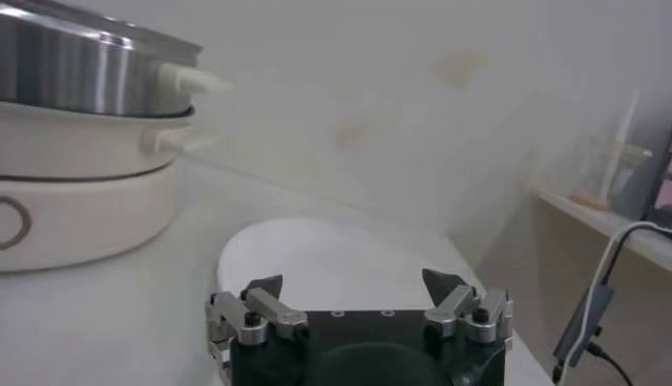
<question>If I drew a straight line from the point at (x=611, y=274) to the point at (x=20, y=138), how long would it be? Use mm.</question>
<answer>997</answer>
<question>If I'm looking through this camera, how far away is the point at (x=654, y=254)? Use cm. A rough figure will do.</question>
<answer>44</answer>
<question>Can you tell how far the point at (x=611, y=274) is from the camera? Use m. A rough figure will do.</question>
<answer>0.75</answer>
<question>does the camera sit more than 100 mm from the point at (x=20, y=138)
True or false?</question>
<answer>True</answer>
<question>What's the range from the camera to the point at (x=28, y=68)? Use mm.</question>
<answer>239</answer>
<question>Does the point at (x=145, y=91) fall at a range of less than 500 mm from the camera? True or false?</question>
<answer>True</answer>
